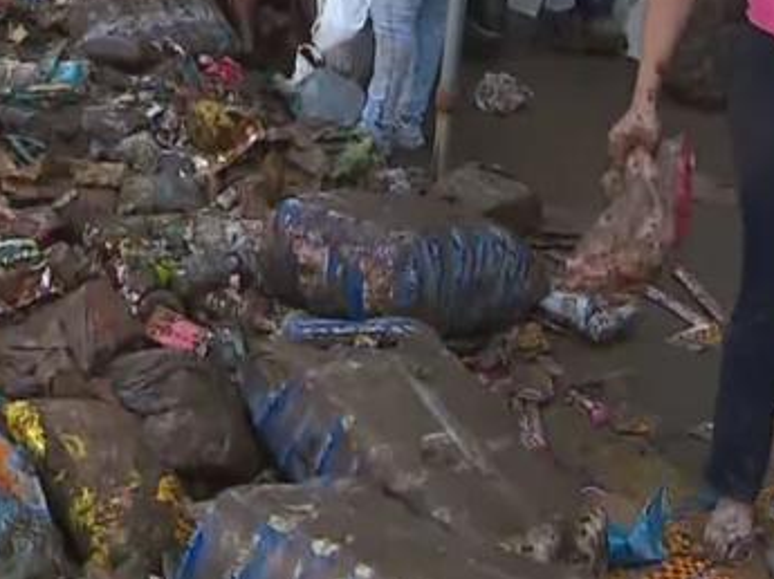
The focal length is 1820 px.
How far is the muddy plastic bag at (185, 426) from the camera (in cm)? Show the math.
Opposite edges: (146, 348), (237, 484)
Real span ≈ 33.8 cm
Apparent span = √((237 - 146)² + (484 - 348)²) = 164 px
Distance = focal length · real span / apparent span = 1820 · 33.8 / 164 = 375.1 cm
